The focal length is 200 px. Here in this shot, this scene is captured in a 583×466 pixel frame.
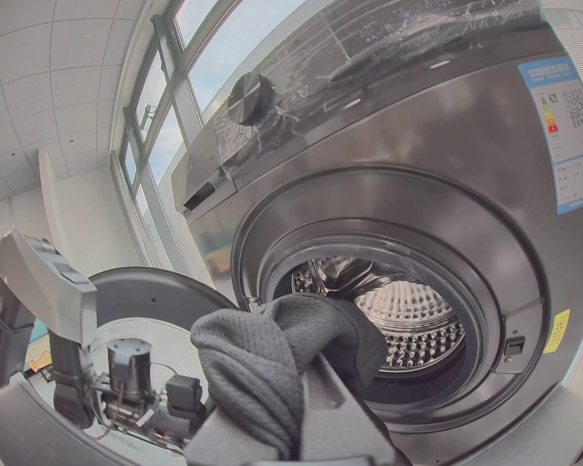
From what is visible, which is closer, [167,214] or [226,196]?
[226,196]

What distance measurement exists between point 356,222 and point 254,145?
0.450ft

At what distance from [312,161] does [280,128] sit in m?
0.05

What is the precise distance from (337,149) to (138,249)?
3.69 m

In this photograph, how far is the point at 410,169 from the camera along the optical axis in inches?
5.40

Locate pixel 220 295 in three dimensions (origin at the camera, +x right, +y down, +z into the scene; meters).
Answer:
(-0.128, 0.115, 0.334)

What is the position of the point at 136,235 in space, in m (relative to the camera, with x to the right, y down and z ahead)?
(-2.590, 0.048, 2.729)

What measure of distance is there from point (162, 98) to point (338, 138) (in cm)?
216.1

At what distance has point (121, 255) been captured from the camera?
2537mm

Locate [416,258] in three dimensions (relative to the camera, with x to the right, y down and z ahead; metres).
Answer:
(0.114, 0.023, 0.161)

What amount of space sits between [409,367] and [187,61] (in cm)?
205.4

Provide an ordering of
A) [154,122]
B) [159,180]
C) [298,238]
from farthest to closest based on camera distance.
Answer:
[159,180] → [154,122] → [298,238]

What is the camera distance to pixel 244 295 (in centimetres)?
35.8

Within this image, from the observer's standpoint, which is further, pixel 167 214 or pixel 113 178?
pixel 113 178

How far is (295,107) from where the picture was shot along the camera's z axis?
0.16m

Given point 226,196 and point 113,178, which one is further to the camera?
point 113,178

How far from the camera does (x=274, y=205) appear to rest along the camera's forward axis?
233 millimetres

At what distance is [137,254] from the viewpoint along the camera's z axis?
9.025 ft

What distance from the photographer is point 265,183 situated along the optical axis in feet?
0.73

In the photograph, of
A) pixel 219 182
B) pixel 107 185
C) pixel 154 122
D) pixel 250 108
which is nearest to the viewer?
pixel 250 108

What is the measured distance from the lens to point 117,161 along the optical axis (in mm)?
2758

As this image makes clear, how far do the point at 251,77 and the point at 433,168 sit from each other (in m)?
0.20

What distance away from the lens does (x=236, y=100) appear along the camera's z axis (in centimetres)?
19.1
